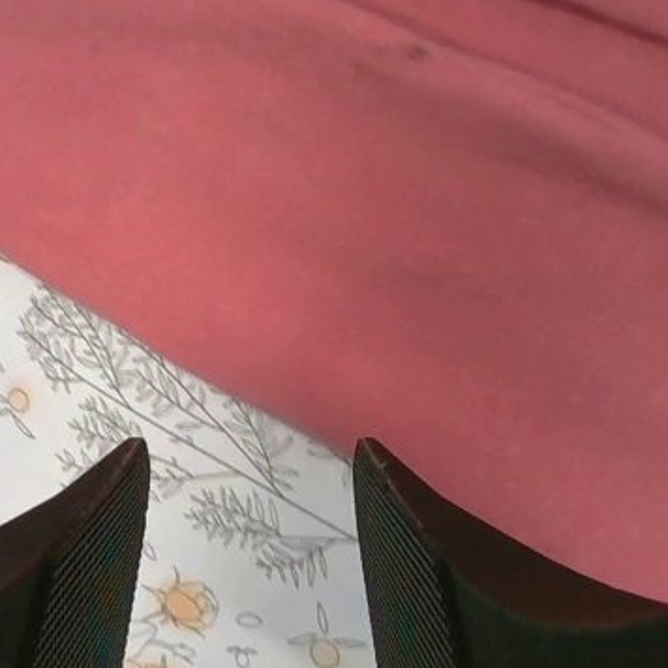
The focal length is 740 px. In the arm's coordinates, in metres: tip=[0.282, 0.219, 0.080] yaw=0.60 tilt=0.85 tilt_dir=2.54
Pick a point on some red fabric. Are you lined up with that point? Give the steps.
Red fabric: pixel (490, 196)
Going straight down, the gripper lands at: (342, 404)
Offset right in the image: about 0.039 m
Offset up in the image: about 0.057 m
Image right, in the arm's axes = (cos(yaw), sin(yaw)) = (cos(0.60), sin(0.60)) = (0.825, 0.565)
Image up, in the arm's axes = (-sin(yaw), cos(yaw)) = (-0.565, 0.825)
Move = offset right * image right + offset up * image up = 0.039 * (0.825, 0.565) + 0.057 * (-0.565, 0.825) = (0.000, 0.069) m
New position = tip + move = (0.282, 0.219) + (0.000, 0.069) = (0.282, 0.288) m
Length of the move = sqrt(0.000^2 + 0.069^2) = 0.069 m
Lined up (within 0.02 m)? 0.069 >= 0.02, so no
